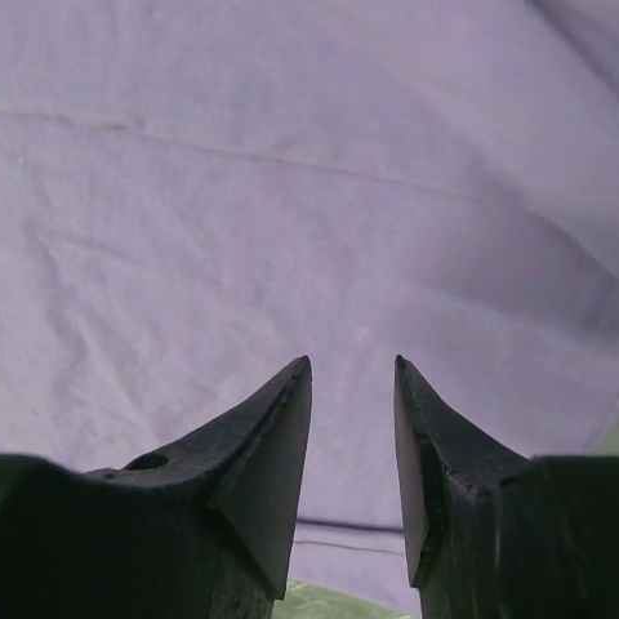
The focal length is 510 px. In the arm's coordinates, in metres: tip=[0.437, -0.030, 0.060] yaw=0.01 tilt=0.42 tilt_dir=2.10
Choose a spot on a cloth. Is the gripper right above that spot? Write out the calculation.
Cloth: at (501, 192)
Where the gripper would land: (383, 295)
Offset right in the image ≈ 0.038 m
Offset up in the image ≈ 0.042 m
Image right, in the arm's axes = (cos(yaw), sin(yaw)) = (cos(0.01), sin(0.01)) = (1.000, 0.010)
Image up, in the arm's axes = (-sin(yaw), cos(yaw)) = (-0.010, 1.000)
Move = offset right × image right + offset up × image up = 0.038 × (1.000, 0.010) + 0.042 × (-0.010, 1.000) = (0.038, 0.042) m
New position = tip + move = (0.437, -0.030) + (0.038, 0.042) = (0.475, 0.012) m
Distance to move = √(0.038² + 0.042²) = 0.057 m
Lined up (within 0.02 m)? 0.057 ≥ 0.02, so no
